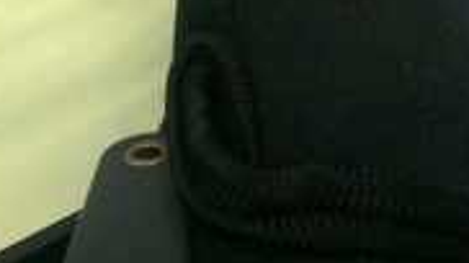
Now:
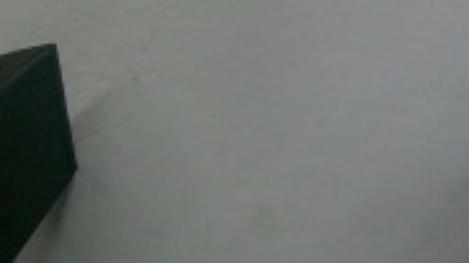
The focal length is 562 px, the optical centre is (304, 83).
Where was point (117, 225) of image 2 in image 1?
out of view
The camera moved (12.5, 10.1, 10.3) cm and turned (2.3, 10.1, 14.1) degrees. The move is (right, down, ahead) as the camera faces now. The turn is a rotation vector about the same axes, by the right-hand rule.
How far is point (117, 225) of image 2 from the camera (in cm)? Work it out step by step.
Same point in image 1: out of view, so can't triangulate
Estimated depth ~ 9.3 cm
